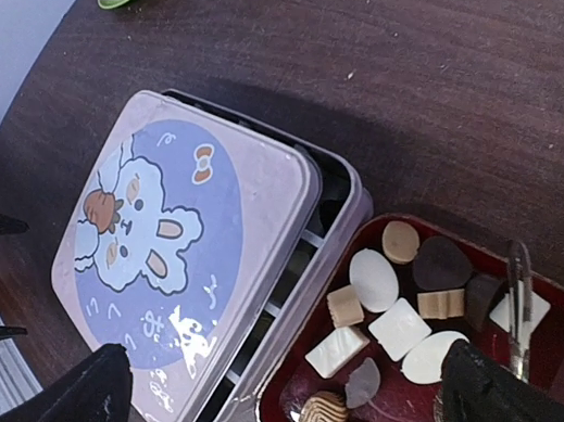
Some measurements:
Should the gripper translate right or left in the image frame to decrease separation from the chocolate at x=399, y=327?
Right.
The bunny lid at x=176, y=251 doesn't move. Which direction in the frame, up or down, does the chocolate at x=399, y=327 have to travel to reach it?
Up.
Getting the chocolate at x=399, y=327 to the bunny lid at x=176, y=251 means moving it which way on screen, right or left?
Left.
